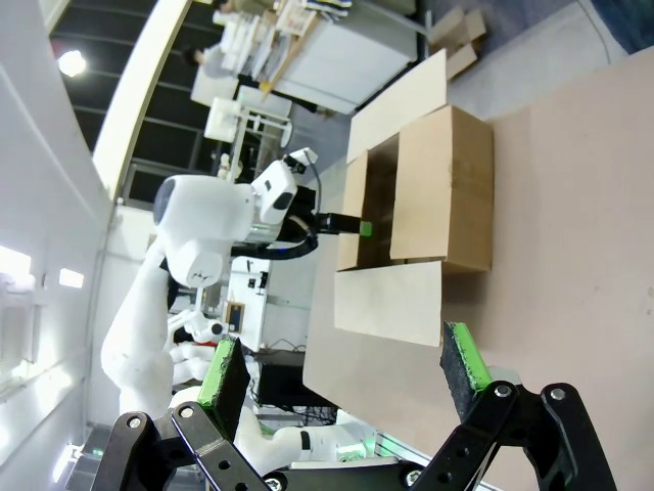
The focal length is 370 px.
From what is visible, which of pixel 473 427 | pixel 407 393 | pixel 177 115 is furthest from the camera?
pixel 177 115

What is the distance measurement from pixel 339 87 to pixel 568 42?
75.18 inches

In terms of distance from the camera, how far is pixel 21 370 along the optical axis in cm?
199.1

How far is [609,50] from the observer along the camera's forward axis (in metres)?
1.042

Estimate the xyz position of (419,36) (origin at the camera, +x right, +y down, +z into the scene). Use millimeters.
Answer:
(675, -1581, 2354)

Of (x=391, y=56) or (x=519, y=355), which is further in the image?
(x=391, y=56)

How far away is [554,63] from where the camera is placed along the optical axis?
1.325 meters

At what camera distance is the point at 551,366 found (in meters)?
0.410

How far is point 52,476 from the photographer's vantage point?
7.524ft

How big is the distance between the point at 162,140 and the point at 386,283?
17.263ft

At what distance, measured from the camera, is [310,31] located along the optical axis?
80.89 inches

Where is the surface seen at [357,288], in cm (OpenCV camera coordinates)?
(5.8, 7.0, 71.3)

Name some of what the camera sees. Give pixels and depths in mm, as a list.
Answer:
- box (440,184): 534 mm

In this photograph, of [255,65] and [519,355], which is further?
[255,65]

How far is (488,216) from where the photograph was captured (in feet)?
1.806

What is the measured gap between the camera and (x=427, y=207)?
55.1 cm

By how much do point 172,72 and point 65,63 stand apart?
201.0 cm

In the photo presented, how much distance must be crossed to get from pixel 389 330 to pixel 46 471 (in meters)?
3.505
